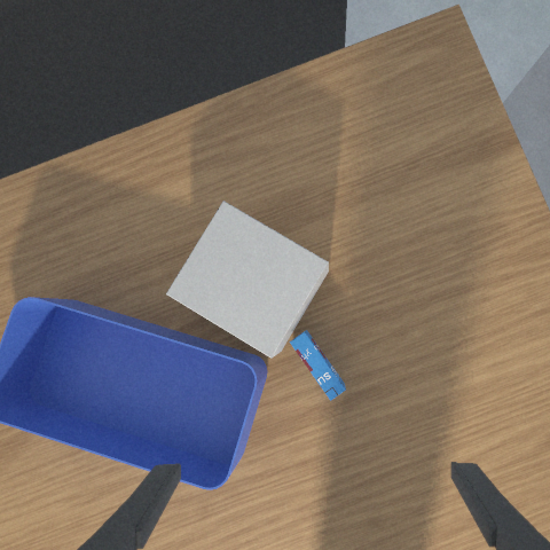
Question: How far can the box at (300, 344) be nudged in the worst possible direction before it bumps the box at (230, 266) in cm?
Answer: 0.4

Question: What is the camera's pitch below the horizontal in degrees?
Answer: 81

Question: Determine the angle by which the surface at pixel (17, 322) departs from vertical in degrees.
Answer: 0

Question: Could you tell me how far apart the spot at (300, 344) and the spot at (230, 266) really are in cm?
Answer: 9.4

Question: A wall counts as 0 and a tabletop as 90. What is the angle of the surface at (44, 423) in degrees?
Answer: 0

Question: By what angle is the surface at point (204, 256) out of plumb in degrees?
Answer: 90

